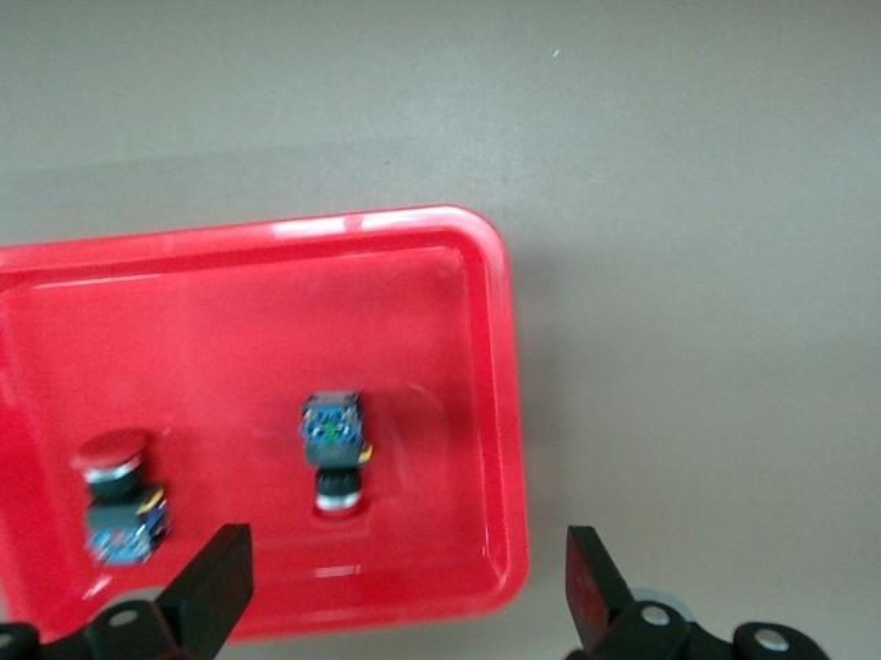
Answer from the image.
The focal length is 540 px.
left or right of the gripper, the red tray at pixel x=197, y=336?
The answer is left.
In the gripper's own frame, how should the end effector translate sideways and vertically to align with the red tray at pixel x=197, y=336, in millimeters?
It's 144 mm left and 47 mm up in the gripper's frame.
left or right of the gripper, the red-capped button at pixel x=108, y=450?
The answer is left.
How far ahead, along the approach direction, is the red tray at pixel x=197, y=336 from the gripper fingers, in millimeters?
About 172 mm along the axis.
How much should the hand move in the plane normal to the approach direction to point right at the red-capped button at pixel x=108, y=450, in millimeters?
It's 198 mm left and 22 mm down.
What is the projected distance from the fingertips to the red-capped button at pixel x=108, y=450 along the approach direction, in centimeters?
Around 16.0 cm forward.
